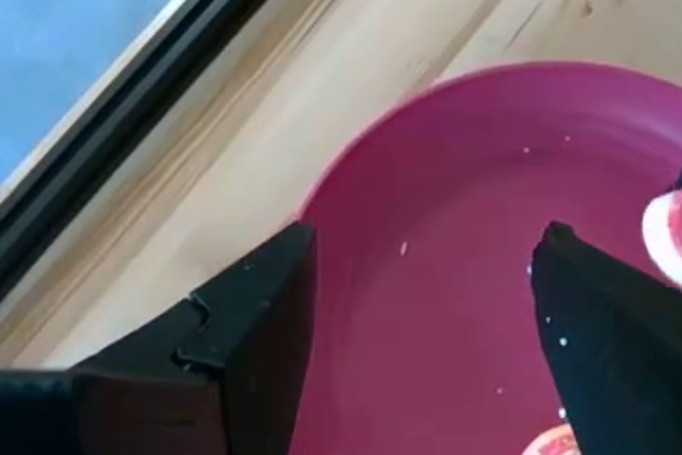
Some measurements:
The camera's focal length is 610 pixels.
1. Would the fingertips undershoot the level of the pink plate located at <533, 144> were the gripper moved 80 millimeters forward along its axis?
yes
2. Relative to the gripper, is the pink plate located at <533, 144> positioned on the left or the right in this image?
right
